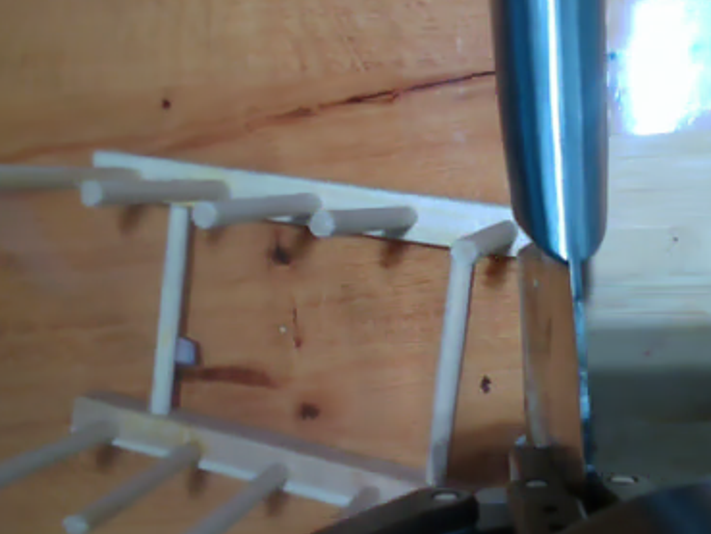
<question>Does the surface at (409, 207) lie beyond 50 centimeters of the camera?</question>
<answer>No</answer>
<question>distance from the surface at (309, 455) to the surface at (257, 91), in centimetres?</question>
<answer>16.5</answer>
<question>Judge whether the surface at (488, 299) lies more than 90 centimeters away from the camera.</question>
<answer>No</answer>
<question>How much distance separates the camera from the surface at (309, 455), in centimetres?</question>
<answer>38.7</answer>
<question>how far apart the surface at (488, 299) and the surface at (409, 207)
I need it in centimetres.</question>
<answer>5.3</answer>
